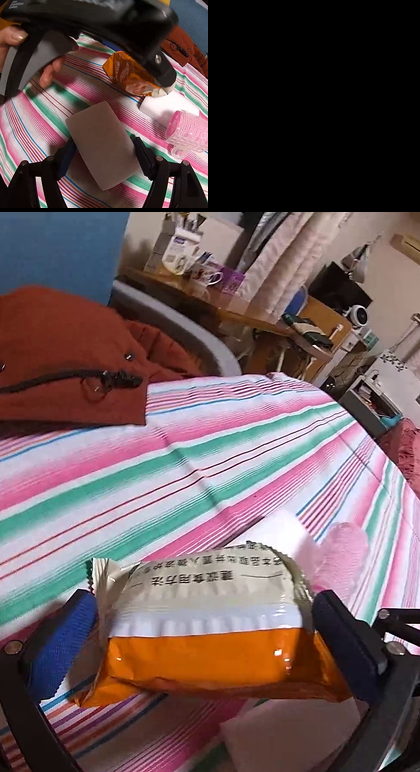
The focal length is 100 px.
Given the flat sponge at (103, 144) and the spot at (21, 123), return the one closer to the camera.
the flat sponge at (103, 144)
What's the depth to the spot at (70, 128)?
109mm
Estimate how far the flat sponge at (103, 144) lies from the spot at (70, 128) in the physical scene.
43mm
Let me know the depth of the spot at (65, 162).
73mm
